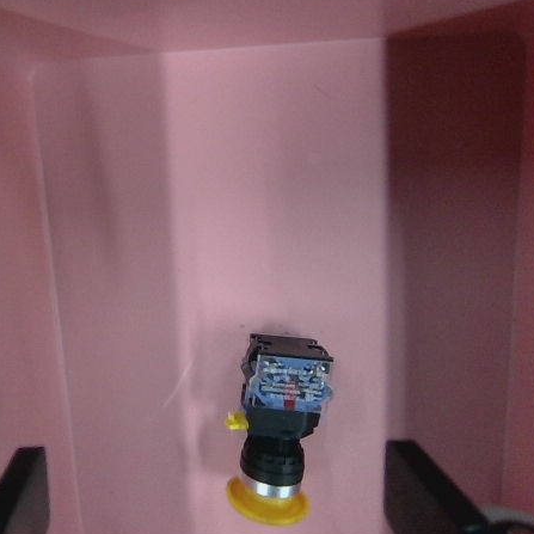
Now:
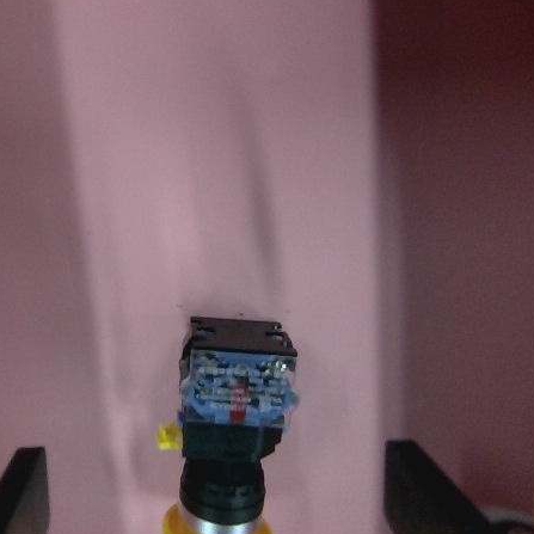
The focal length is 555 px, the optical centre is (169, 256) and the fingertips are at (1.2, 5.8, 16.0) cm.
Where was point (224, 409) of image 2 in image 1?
[280, 398]
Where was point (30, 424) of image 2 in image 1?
[123, 418]
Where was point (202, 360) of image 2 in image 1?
[265, 363]
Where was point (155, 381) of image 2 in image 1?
[221, 384]
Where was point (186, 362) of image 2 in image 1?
[250, 366]
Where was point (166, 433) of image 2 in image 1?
[234, 417]
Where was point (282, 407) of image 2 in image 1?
[321, 398]
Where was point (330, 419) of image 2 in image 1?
[350, 413]
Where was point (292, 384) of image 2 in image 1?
[328, 382]
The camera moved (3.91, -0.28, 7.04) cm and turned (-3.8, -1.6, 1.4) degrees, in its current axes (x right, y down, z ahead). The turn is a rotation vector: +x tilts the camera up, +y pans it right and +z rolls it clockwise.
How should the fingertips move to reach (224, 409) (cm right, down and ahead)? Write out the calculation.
Match in image 1: (280, 398)
Lens distortion: small
Corrected for the turn = (280, 398) rotated by (3.8, 1.6, -1.4) degrees = (297, 357)
Shift in x = 297 - 224 = 73 px
Pixels from centre = 297 - 169 = 128 px
Depth = (focal length · move right - pixels from centre · move ahead) / shift = (555 · 3.91 - 128 · 7.04) / 73 = (2170.05 - 901.12) / 73 = 1268.93 / 73 = 17.4 cm
Right of the camera = (x - centre x) · depth / focal length = (224 - 169) · 17.4 / 555 = 1.7 cm
Down from the camera = (y - centre y) · depth / focal length = (409 - 256) · 17.4 / 555 = 4.8 cm
From the fingertips = (right, down, depth) - fingertips = (1.7, 4.8, 17.4) - (1.2, 5.8, 16.0) = (0.5, -1.0, 1.4) cm
Between the fingers? maybe
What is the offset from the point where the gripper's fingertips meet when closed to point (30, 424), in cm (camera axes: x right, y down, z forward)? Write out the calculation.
Match in image 1: (123, 418)
Lens distortion: small
Corrected for the turn = (123, 418) rotated by (3.8, 1.6, -1.4) degrees = (143, 379)
Shift in x = 143 - 30 = 113 px
Pixels from centre = 143 - 169 = -26 px
Depth = (focal length · move right - pixels from centre · move ahead) / shift = (555 · 3.91 - (-26) · 7.04) / 113 = (2170.05 - (-183.04)) / 113 = 2353.09 / 113 = 20.8 cm
Right of the camera = (x - centre x) · depth / focal length = (30 - 169) · 20.8 / 555 = -5.2 cm
Down from the camera = (y - centre y) · depth / focal length = (424 - 256) · 20.8 / 555 = 6.3 cm
From the fingertips = (right, down, depth) - fingertips = (-5.2, 6.3, 20.8) - (1.2, 5.8, 16.0) = (-6.4, 0.5, 4.8) cm
Between the fingers? no
